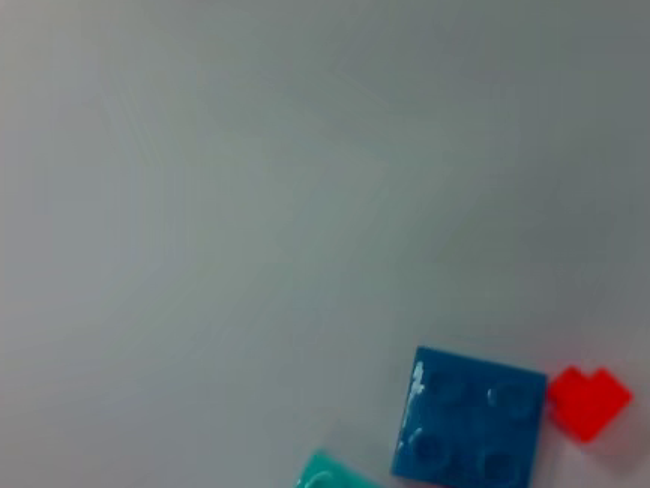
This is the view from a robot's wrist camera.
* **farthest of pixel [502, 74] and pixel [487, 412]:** Pixel [502, 74]
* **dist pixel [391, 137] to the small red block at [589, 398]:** 0.08 metres
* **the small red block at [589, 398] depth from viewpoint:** 0.21 metres
